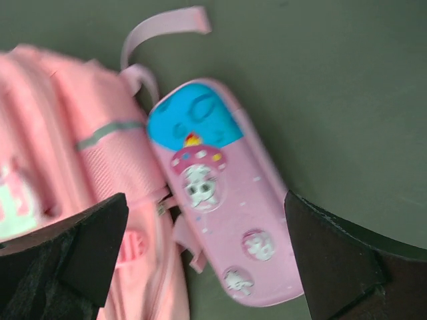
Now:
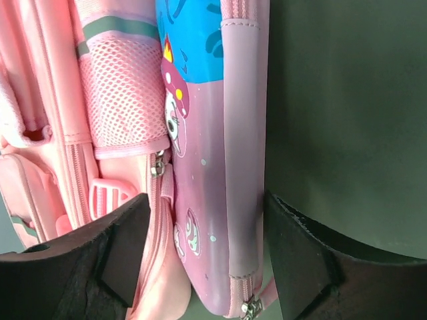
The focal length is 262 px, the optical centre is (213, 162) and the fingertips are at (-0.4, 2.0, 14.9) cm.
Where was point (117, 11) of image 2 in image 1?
[116, 119]
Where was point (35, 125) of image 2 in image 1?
[46, 206]
